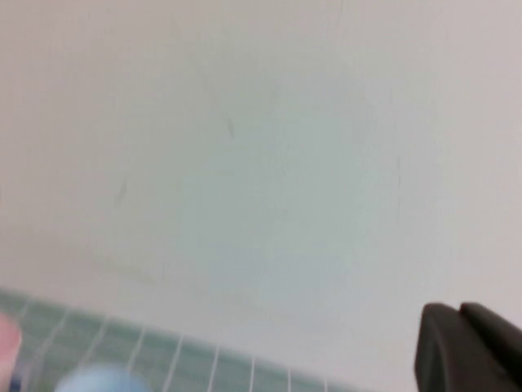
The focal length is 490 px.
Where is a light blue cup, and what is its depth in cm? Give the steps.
Position in the image: (96, 377)
Opposite edges: (64, 378), (139, 378)
Apparent size = 139 - 64 = 75 px
Actual size ≈ 6.3 cm
Distance = focal length × actual size / apparent size = 490 × 6.3 / 75 = 41.2 cm
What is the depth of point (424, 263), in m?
0.628
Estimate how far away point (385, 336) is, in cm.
65.3
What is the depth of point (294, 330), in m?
0.656
